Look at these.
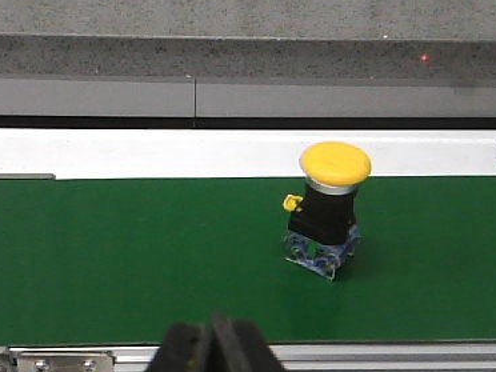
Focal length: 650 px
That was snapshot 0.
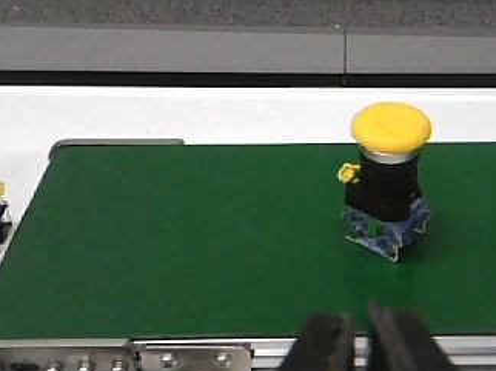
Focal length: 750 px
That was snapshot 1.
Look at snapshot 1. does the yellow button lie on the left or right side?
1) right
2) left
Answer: 1) right
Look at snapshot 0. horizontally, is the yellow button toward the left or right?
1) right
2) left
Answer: 1) right
